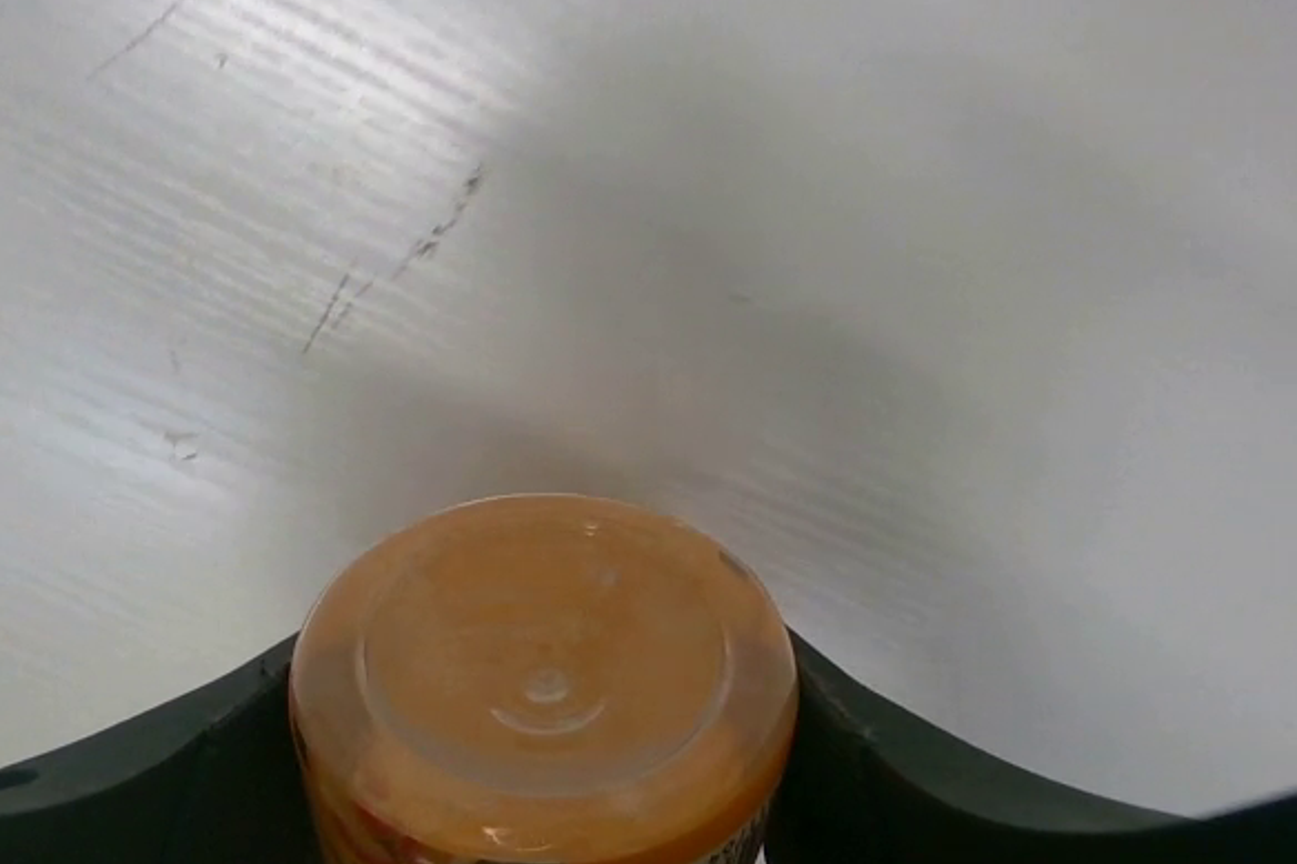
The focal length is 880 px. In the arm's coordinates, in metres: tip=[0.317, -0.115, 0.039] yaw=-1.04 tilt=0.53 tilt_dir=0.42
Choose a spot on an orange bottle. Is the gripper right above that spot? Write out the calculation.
Orange bottle: at (545, 698)
Spot straight below the gripper: (550, 620)
Error right in the image ≈ -0.002 m
Error up in the image ≈ 0.009 m, ignoring height (the point only appears below the landing spot because of the viewpoint)
Image right, in the arm's axes = (cos(yaw), sin(yaw)) = (cos(-1.04), sin(-1.04)) = (0.506, -0.862)
Image up, in the arm's axes = (-sin(yaw), cos(yaw)) = (0.862, 0.506)
Move = error right * image right + error up * image up = -0.002 * (0.506, -0.862) + 0.009 * (0.862, 0.506) = (0.007, 0.006) m
New position = tip + move = (0.317, -0.115) + (0.007, 0.006) = (0.324, -0.109) m
Length of the move = sqrt(0.007^2 + 0.006^2) = 0.009 m
Lined up (within 0.02 m)? 0.009 < 0.02, so yes
